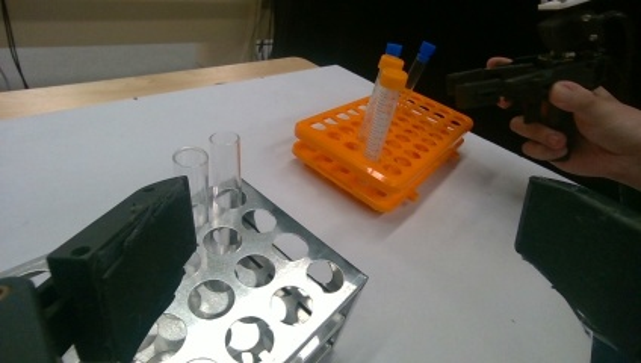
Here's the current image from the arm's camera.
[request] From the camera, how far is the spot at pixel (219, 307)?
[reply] 0.137 meters
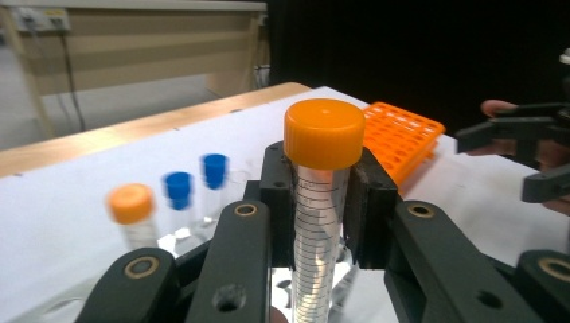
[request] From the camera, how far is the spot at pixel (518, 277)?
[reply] 0.061 meters
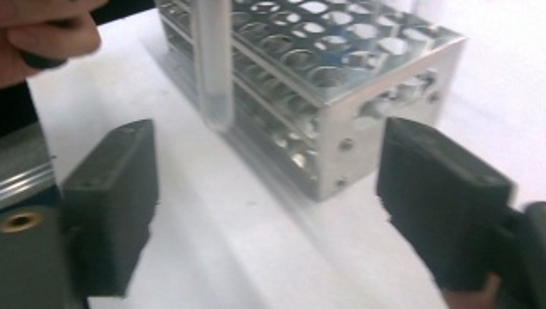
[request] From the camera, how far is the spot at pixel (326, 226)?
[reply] 0.217 meters
